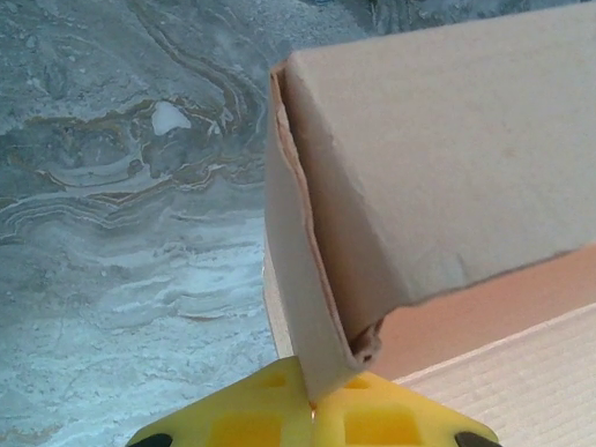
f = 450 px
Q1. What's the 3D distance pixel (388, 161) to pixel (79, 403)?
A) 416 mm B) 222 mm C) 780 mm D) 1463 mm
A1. B

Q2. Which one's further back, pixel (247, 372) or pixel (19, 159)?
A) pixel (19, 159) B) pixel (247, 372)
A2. B

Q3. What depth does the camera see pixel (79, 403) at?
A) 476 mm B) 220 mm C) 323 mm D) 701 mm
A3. B

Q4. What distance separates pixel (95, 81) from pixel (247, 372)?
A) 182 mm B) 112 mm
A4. A

